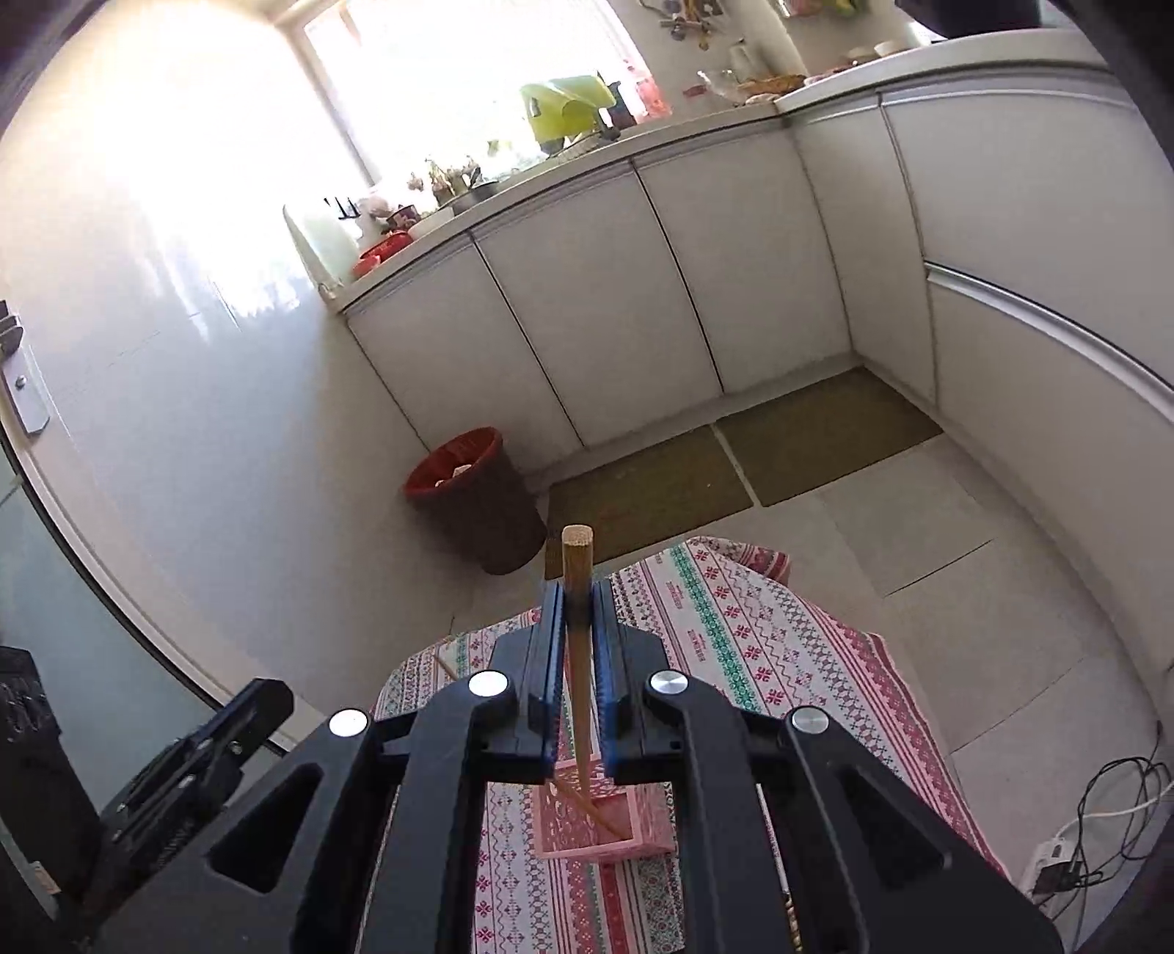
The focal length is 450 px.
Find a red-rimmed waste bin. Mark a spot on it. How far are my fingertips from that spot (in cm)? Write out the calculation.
Where the fingertips would meet: at (583, 609), depth: about 12.9 cm
Red-rimmed waste bin: at (483, 508), depth: about 100.3 cm
Ahead = object depth - fingertip depth = 100.3 - 12.9 = 87.4 cm
Right of the fingertips: about -21.8 cm
Down from the fingertips: about 1.5 cm
Distance = sqrt(ahead^2 + right^2 + down^2) = sqrt(87.4^2 + (-21.8)^2 + 1.5^2) = 90.1 cm
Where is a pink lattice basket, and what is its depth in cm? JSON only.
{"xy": [564, 829], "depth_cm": 25.8}
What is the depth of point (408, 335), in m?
1.032
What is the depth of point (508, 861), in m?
0.310
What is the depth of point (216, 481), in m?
0.531
